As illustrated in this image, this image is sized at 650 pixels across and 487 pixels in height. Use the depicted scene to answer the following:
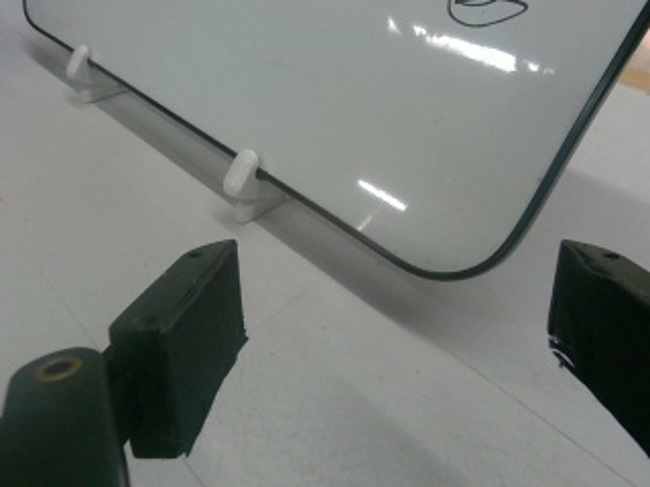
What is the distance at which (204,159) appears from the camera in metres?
0.264

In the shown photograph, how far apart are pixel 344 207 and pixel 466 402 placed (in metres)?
0.089

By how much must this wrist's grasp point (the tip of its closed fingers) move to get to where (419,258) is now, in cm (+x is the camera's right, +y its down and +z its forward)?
(1.9, -0.1, 5.4)

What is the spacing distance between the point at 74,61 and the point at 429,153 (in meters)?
0.251

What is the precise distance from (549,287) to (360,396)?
0.340ft

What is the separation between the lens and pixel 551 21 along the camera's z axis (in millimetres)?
147

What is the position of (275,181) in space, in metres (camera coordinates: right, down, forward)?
(-0.022, -0.028, 0.202)

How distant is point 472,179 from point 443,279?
0.038 metres

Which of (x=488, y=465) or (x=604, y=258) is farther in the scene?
(x=488, y=465)

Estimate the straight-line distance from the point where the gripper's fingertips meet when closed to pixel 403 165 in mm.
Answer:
71

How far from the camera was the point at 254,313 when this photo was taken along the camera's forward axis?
18.7cm

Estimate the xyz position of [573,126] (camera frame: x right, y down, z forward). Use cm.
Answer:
(8.3, -3.9, 14.0)

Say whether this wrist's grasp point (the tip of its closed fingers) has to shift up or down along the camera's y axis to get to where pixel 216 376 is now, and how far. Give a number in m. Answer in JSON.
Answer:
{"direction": "down", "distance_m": 0.019}

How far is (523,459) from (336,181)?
124 millimetres

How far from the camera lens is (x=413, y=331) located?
0.180 metres

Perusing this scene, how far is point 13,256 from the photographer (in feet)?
0.688

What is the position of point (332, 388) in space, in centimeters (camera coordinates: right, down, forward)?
(0.3, 5.4, 16.3)

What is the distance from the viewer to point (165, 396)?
0.227 ft

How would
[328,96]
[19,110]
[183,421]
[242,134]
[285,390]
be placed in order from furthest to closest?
[19,110] > [242,134] > [328,96] > [285,390] > [183,421]

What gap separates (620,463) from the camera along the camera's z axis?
0.465 feet

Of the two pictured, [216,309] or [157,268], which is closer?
[216,309]

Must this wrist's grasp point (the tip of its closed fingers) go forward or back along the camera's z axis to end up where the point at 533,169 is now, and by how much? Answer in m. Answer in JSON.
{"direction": "forward", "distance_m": 0.035}

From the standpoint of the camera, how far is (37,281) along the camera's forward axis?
0.200 metres

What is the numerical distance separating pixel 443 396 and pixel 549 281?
8.2 centimetres

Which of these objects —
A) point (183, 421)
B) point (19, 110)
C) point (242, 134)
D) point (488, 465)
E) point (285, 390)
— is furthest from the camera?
point (19, 110)

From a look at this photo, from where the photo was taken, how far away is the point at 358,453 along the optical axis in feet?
0.482

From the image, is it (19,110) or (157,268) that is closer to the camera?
(157,268)
